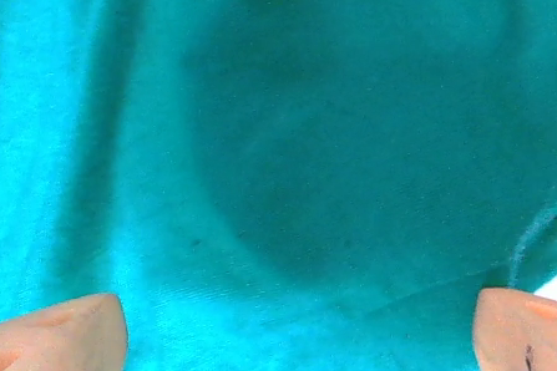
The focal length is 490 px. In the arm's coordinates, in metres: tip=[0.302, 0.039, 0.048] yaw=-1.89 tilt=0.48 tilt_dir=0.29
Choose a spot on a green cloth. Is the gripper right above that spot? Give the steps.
Green cloth: pixel (274, 86)
Spot straight below the gripper: (337, 259)
Error right in the image ≈ -0.016 m
Error up in the image ≈ 0.045 m
Image right, in the arm's axes = (cos(yaw), sin(yaw)) = (cos(-1.89), sin(-1.89)) = (-0.314, -0.949)
Image up, in the arm's axes = (-sin(yaw), cos(yaw)) = (0.949, -0.314)
Move = error right · image right + error up · image up = -0.016 · (-0.314, -0.949) + 0.045 · (0.949, -0.314) = (0.048, 0.001) m
Goal = tip + move = (0.302, 0.039) + (0.048, 0.001) = (0.350, 0.040) m
Distance to move = √(0.048² + 0.001²) = 0.048 m
Lined up (within 0.02 m)? 0.048 ≥ 0.02, so no
